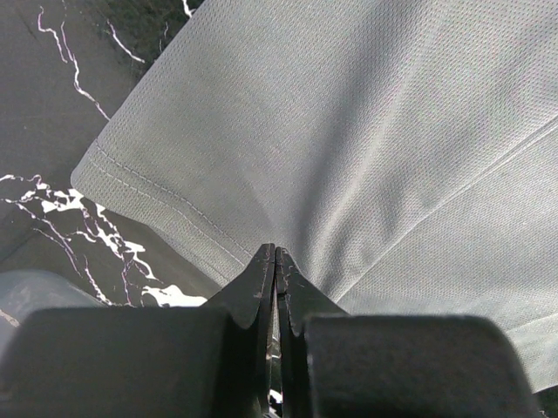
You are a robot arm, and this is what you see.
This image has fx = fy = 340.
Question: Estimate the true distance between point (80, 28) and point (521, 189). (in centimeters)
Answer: 20.0 centimeters.

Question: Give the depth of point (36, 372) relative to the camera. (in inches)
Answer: 1.2 inches.

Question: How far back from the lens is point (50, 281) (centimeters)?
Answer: 18.1 centimeters.

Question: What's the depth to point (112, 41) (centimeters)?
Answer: 12.6 centimeters.

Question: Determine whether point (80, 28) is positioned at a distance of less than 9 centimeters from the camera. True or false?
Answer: False.

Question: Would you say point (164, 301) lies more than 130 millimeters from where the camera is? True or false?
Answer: True.

